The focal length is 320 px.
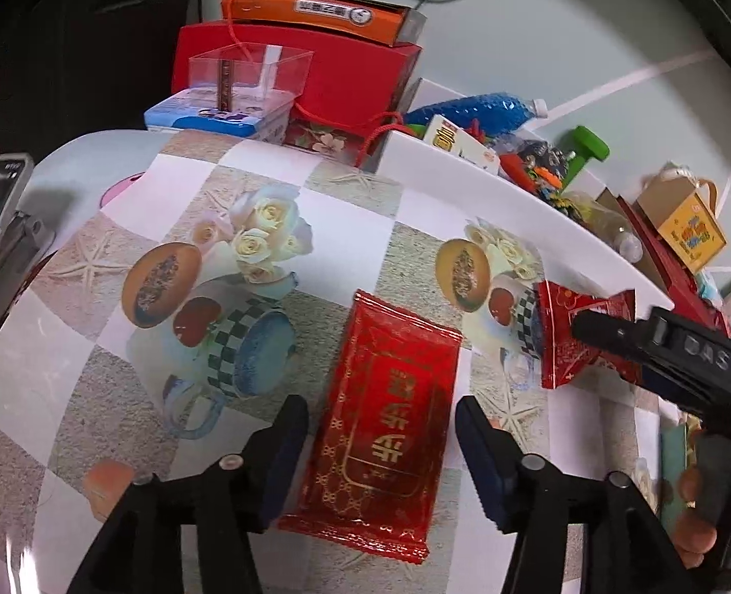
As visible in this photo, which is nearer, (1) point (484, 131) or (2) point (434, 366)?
(2) point (434, 366)

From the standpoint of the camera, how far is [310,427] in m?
0.121

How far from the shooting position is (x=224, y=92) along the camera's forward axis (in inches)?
9.05

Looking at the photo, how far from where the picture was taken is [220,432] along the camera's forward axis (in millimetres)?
108

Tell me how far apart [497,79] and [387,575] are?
1.978ft

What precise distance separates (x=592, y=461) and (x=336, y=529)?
17.0 centimetres

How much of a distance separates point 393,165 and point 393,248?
0.341 ft

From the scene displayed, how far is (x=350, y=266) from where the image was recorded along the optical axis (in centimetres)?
16.9

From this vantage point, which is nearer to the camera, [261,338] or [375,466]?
[375,466]

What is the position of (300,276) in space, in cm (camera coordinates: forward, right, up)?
(16.0, -3.3, 1.1)

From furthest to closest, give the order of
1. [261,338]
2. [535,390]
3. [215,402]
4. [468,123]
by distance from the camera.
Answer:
[468,123] > [535,390] > [261,338] > [215,402]

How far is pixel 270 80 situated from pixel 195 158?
0.197 m

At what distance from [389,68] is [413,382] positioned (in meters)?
0.317

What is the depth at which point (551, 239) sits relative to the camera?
25.2 cm

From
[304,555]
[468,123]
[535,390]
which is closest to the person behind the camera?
[304,555]

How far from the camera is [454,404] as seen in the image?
0.474ft

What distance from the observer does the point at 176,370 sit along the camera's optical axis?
0.116 m

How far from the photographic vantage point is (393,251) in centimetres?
18.1

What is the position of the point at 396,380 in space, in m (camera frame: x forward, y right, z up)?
(0.139, 0.014, -0.038)

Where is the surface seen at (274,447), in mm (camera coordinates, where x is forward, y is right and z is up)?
(79, -26, -42)

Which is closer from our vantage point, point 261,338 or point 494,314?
point 261,338

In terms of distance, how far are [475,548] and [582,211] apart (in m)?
0.523

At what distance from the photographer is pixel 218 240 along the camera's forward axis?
0.515 ft
